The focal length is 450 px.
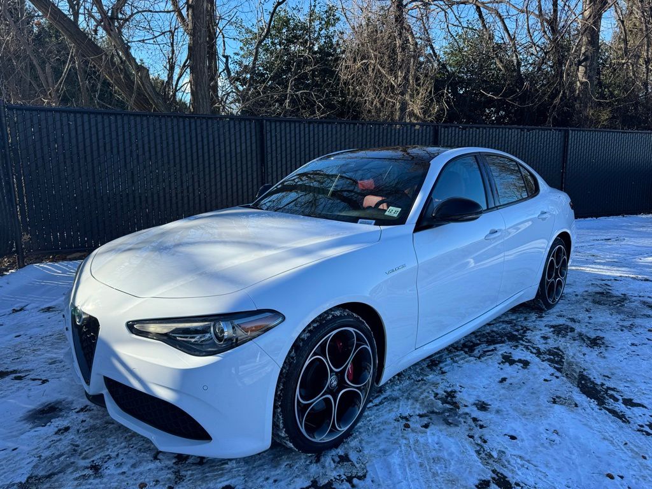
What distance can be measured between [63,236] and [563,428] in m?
6.65

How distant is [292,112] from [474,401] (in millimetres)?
11538

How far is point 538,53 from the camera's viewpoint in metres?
13.8

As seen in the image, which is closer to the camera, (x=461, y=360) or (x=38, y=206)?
(x=461, y=360)

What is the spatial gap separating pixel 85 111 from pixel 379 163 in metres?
5.01

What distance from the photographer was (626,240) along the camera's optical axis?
838 centimetres

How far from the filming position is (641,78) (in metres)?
15.3

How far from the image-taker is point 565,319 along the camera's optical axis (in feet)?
14.0

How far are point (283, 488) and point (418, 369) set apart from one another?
1.45 metres

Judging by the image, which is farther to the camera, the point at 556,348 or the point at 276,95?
the point at 276,95

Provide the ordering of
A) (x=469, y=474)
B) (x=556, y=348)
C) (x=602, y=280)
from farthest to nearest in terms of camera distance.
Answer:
(x=602, y=280) → (x=556, y=348) → (x=469, y=474)

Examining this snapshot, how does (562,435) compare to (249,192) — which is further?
(249,192)

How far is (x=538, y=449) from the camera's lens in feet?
7.89

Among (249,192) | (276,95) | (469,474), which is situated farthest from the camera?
(276,95)

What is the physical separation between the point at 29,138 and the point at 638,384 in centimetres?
734

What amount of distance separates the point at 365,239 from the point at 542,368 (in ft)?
5.74

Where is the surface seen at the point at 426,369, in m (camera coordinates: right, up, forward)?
(0.72, -0.90, 3.25)

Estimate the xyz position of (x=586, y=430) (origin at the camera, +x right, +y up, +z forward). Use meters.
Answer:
(1.48, -1.05, 2.57)

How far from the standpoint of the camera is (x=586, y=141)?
11383 millimetres

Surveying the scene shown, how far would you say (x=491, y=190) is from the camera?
12.2ft

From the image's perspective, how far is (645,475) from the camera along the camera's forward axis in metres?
2.21

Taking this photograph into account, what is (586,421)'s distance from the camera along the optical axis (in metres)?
2.66

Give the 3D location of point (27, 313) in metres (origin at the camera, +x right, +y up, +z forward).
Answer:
(-2.88, -0.67, 4.39)
